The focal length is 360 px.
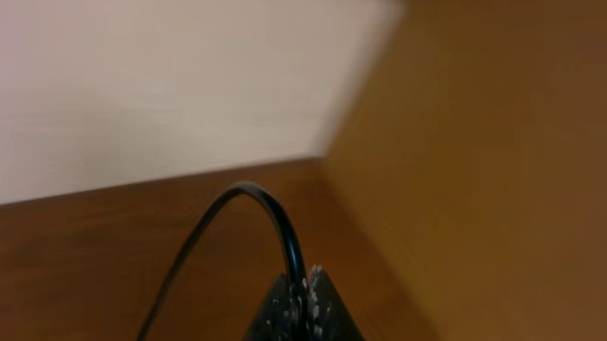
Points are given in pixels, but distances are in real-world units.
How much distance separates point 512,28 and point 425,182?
24.5 cm

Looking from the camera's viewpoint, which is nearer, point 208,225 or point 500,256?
point 500,256

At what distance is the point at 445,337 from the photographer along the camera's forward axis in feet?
1.95

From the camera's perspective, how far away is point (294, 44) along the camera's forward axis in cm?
51.7

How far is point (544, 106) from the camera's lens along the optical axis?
1.467 feet

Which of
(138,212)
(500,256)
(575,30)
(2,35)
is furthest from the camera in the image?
(138,212)

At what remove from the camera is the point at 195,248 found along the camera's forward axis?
54.7cm

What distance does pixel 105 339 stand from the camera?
16.68 inches

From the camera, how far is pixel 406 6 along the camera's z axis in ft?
1.86

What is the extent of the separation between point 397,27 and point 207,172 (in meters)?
0.40

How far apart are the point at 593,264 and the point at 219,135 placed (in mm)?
528

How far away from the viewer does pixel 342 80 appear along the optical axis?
62.6 cm

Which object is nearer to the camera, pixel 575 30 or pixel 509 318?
pixel 575 30

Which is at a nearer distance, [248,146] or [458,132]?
[458,132]

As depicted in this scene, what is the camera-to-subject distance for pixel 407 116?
1.948 feet

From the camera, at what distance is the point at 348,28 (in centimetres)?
54.7

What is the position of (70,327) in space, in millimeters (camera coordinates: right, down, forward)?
(-283, 190, 418)

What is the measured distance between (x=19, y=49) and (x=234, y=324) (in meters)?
0.41

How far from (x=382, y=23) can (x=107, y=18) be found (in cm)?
39.4

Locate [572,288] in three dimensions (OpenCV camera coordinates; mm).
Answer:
(336, 148, 451)

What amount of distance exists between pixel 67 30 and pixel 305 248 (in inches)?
17.89

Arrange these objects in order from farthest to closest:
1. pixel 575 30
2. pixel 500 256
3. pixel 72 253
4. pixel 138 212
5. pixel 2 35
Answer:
pixel 138 212, pixel 500 256, pixel 72 253, pixel 575 30, pixel 2 35

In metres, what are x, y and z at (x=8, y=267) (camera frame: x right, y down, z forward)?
(-0.374, 0.123, 0.435)
